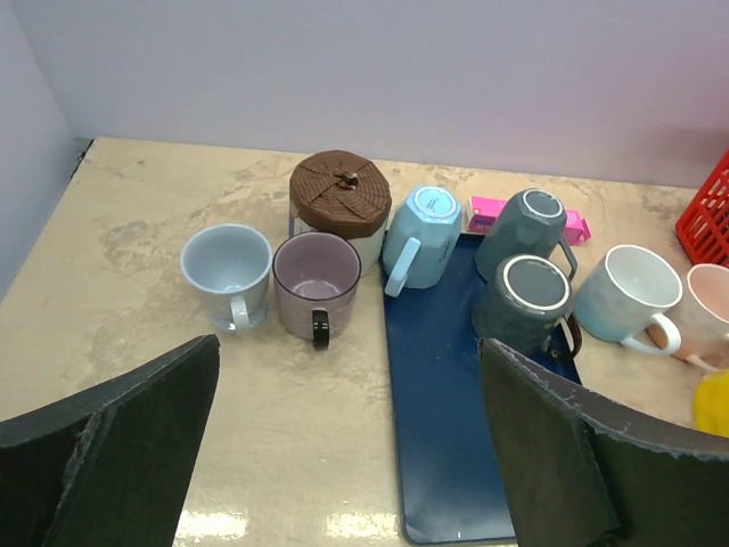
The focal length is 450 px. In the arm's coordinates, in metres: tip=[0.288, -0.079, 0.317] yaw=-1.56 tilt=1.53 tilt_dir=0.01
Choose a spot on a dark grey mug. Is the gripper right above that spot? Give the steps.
Dark grey mug: at (525, 301)
Spot straight below the gripper: (319, 527)
Gap right in the image ≈ 0.191 m
Gap up in the image ≈ 0.190 m
Image right, in the arm's axes = (cos(yaw), sin(yaw)) = (cos(-1.56), sin(-1.56)) = (0.011, -1.000)
Image up, in the arm's axes = (-sin(yaw), cos(yaw)) = (1.000, 0.011)
Move = gap right × image right + gap up × image up = 0.191 × (0.011, -1.000) + 0.190 × (1.000, 0.011) = (0.192, -0.189) m
New position = tip + move = (0.288, -0.079) + (0.192, -0.189) = (0.480, -0.268) m
Distance to move = √(0.192² + (-0.189)²) = 0.269 m
Lined up (within 0.02 m)? 0.269 ≥ 0.02, so no
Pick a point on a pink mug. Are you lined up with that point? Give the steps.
Pink mug: at (317, 267)
Spot straight below the gripper: (319, 527)
Gap right in the image ≈ -0.021 m
Gap up in the image ≈ 0.251 m
Image right, in the arm's axes = (cos(yaw), sin(yaw)) = (cos(-1.56), sin(-1.56)) = (0.011, -1.000)
Image up, in the arm's axes = (-sin(yaw), cos(yaw)) = (1.000, 0.011)
Move = gap right × image right + gap up × image up = -0.021 × (0.011, -1.000) + 0.251 × (1.000, 0.011) = (0.251, 0.024) m
New position = tip + move = (0.288, -0.079) + (0.251, 0.024) = (0.539, -0.055) m
Distance to move = √(0.251² + 0.024²) = 0.252 m
Lined up (within 0.02 m)? 0.252 ≥ 0.02, so no
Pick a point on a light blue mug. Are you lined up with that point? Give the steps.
Light blue mug: at (424, 233)
Spot straight below the gripper: (319, 527)
Gap right in the image ≈ 0.090 m
Gap up in the image ≈ 0.264 m
Image right, in the arm's axes = (cos(yaw), sin(yaw)) = (cos(-1.56), sin(-1.56)) = (0.011, -1.000)
Image up, in the arm's axes = (-sin(yaw), cos(yaw)) = (1.000, 0.011)
Move = gap right × image right + gap up × image up = 0.090 × (0.011, -1.000) + 0.264 × (1.000, 0.011) = (0.265, -0.087) m
New position = tip + move = (0.288, -0.079) + (0.265, -0.087) = (0.553, -0.166) m
Distance to move = √(0.265² + (-0.087)²) = 0.279 m
Lined up (within 0.02 m)? 0.279 ≥ 0.02, so no
